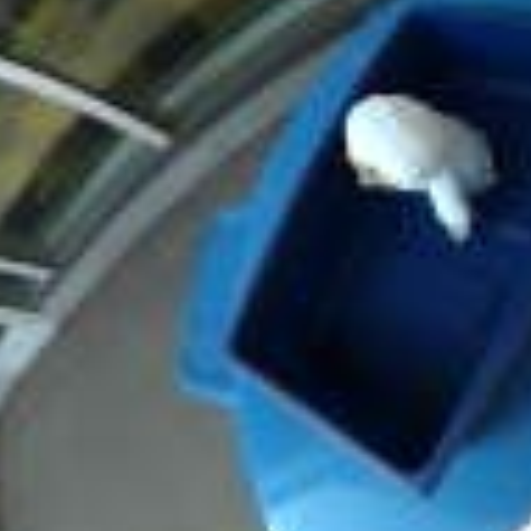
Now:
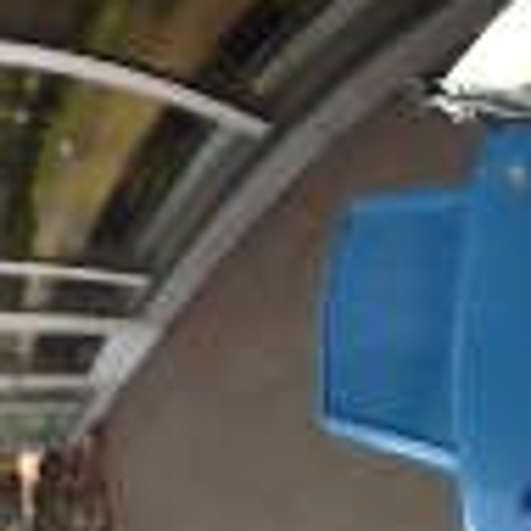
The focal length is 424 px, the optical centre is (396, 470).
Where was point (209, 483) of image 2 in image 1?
[96, 471]
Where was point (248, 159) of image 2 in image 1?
[150, 168]
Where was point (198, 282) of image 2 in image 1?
[94, 279]
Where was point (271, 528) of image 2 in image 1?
[152, 508]
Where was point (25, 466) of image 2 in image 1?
out of view
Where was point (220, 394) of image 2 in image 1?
[109, 384]
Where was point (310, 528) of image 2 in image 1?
[187, 504]
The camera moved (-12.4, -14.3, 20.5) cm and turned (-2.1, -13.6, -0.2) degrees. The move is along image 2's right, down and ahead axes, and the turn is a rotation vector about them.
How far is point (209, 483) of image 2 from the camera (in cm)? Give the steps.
Same point in image 1: (96, 471)
Lens distortion: too large to triangulate
Depth by eye ≈ 207.2 cm
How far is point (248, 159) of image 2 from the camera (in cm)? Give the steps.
Same point in image 1: (150, 168)
Lens distortion: too large to triangulate
Depth by eye ≈ 130.3 cm
